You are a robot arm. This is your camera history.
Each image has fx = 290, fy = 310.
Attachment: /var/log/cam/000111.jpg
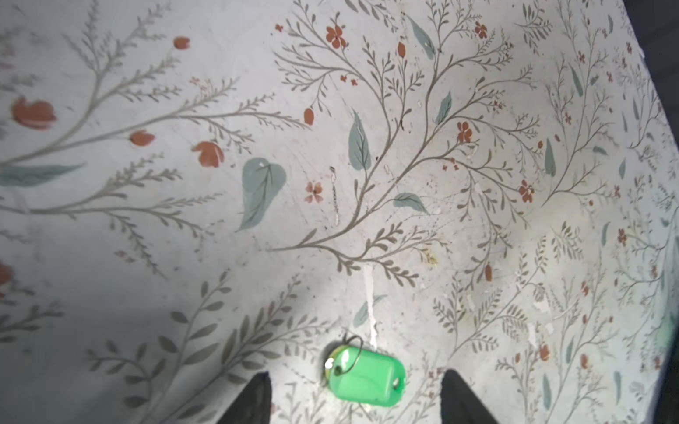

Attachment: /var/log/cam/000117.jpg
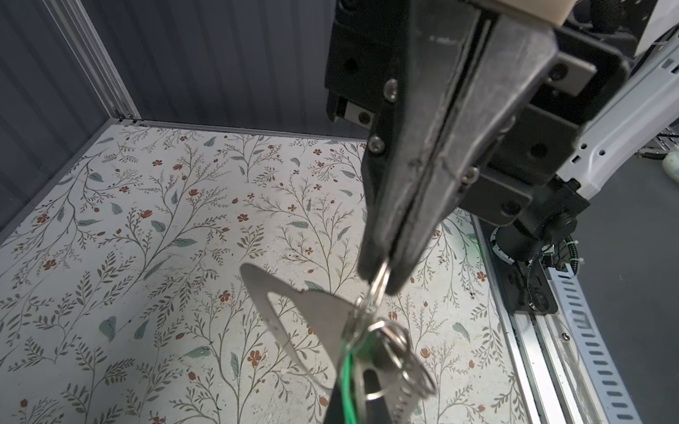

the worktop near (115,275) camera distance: 41.7cm
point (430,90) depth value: 7.6cm
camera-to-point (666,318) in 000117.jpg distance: 38.8cm
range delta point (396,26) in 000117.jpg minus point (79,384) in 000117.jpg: -22.9cm
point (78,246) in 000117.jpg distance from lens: 44.5cm
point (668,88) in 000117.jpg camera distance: 27.1cm
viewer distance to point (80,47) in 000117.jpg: 58.6cm
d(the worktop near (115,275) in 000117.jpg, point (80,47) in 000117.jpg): 44.4cm
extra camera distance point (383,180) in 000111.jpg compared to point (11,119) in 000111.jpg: 6.4cm
